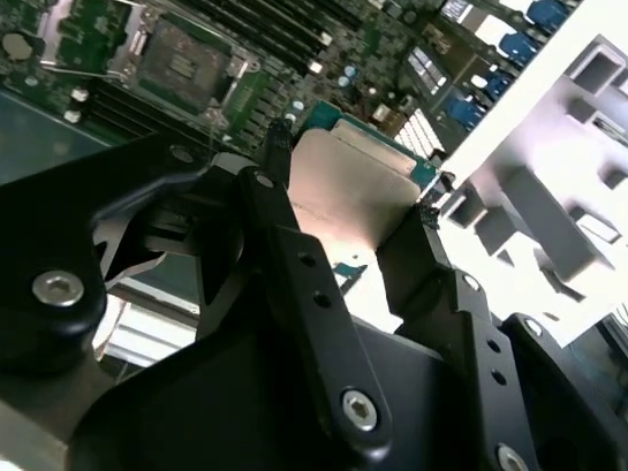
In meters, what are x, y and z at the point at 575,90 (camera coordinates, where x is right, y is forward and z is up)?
(0.221, 0.380, 0.123)

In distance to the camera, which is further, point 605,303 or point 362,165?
point 605,303

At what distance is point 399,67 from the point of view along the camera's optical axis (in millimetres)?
354

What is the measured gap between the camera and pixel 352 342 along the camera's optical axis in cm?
7.4

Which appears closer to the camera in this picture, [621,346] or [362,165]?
[362,165]

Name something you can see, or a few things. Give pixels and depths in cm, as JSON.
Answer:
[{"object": "cpu", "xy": [352, 191], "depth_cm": 14.1}]

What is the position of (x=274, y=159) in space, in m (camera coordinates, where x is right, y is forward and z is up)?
(-0.011, 0.126, 0.021)

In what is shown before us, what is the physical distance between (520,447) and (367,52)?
324mm

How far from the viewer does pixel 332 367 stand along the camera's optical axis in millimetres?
67

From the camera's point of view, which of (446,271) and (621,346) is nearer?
(446,271)

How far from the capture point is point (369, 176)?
0.453 ft

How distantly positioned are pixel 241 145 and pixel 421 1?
0.591ft

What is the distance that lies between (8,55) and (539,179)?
0.465 meters

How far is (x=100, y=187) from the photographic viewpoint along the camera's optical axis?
0.274 ft

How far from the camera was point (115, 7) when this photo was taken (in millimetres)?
324

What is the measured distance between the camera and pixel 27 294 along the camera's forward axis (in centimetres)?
6.0

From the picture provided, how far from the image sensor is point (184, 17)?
328mm

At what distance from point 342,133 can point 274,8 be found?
0.240 meters
